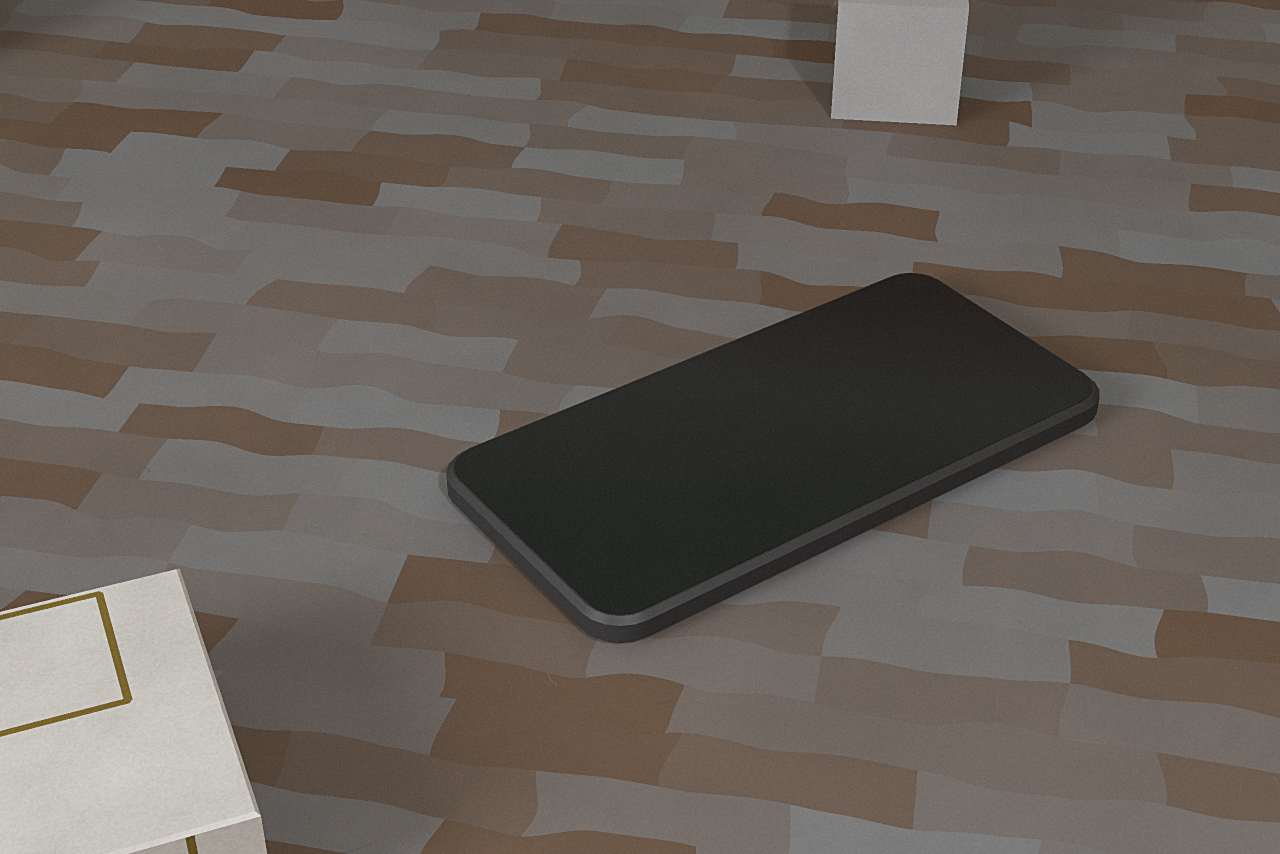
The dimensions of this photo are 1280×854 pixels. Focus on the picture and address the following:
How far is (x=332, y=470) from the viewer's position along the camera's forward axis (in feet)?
1.61

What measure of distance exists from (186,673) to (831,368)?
7.72 inches

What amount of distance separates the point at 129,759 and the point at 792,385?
204 mm

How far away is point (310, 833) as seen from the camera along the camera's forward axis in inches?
15.58

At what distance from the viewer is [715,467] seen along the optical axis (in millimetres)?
479

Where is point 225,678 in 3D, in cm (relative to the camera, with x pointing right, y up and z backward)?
(-9.0, -5.5, -43.2)

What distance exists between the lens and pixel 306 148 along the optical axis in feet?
2.05

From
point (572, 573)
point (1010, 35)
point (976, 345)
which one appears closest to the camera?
point (572, 573)

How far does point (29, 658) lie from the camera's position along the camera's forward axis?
1.293 ft

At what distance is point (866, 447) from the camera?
48.6 cm

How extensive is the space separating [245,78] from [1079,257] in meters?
0.28

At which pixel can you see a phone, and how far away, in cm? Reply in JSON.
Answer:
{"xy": [764, 452], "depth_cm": 48.4}

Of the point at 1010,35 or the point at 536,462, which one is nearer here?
the point at 536,462

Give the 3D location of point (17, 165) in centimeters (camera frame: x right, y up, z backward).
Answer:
(-19.4, 8.2, -61.6)

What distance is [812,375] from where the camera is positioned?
1.675 ft

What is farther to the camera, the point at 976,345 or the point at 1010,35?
the point at 1010,35

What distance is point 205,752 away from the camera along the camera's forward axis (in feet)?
1.23

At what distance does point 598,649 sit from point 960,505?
0.332 feet
